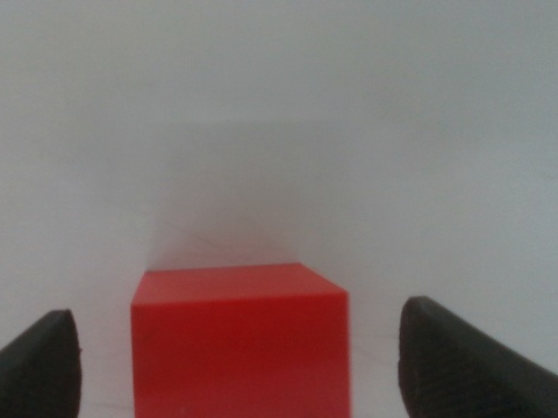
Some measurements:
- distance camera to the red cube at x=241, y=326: 5 inches
